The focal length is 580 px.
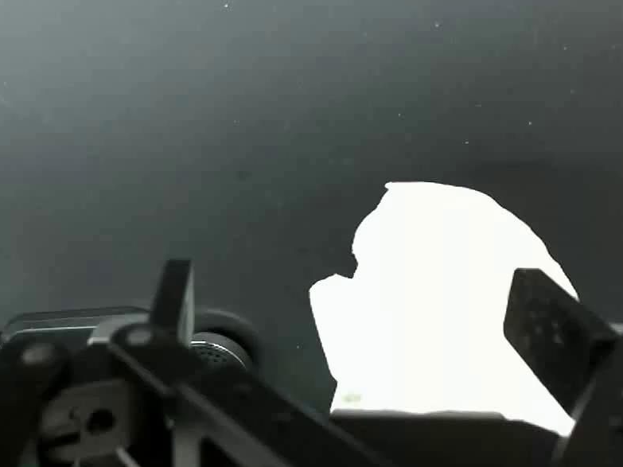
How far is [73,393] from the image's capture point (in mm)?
105

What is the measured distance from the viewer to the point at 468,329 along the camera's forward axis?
35.2 centimetres

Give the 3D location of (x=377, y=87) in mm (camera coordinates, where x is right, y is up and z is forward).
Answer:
(51, 115, 462)

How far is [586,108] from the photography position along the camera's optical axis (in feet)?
1.463

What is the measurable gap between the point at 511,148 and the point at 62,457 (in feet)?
1.405

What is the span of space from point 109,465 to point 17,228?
0.283m

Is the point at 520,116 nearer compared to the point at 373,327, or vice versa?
the point at 373,327

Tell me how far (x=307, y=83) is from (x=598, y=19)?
0.204 metres

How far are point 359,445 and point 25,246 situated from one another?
646mm

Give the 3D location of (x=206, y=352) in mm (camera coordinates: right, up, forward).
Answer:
(-111, -126, 611)

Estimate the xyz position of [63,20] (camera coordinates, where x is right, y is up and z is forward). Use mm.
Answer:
(-214, 184, 479)

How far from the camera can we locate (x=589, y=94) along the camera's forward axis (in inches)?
17.32

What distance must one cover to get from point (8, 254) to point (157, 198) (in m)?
0.227

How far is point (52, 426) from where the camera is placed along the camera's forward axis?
9.6 cm

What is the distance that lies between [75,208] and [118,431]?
52.5 centimetres

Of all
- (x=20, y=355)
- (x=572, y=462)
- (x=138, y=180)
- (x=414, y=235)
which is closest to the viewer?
(x=572, y=462)

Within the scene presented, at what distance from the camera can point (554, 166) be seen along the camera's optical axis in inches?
18.65

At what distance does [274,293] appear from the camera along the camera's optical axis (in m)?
0.596

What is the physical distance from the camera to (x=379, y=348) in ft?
1.236

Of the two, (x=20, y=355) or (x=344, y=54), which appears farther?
(x=344, y=54)

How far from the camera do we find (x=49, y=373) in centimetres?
9.8

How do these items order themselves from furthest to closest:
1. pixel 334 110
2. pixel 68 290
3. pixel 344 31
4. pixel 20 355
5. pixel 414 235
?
1. pixel 68 290
2. pixel 334 110
3. pixel 344 31
4. pixel 414 235
5. pixel 20 355

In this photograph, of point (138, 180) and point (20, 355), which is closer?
point (20, 355)
